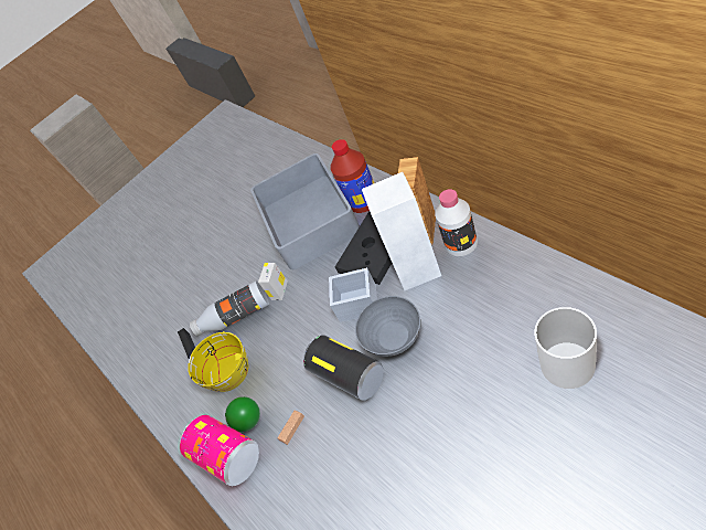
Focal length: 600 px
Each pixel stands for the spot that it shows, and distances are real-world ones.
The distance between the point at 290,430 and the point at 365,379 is 15.3 cm.
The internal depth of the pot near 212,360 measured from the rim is 5.1 cm.
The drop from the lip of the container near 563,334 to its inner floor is 9.5 cm.
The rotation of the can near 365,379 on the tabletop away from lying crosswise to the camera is 35°.
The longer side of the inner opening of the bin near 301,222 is 19.9 cm.
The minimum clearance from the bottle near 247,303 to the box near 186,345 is 1.5 cm.
